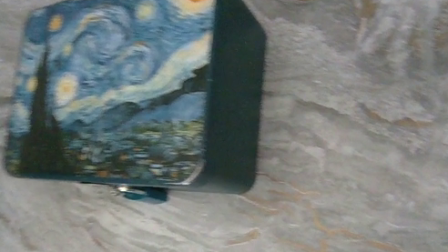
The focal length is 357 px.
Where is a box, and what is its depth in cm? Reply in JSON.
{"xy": [115, 90], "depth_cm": 21.4}
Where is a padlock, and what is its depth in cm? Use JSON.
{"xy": [141, 194], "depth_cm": 25.6}
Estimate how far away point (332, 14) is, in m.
0.23
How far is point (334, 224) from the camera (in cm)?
21.3
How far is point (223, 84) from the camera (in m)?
0.19
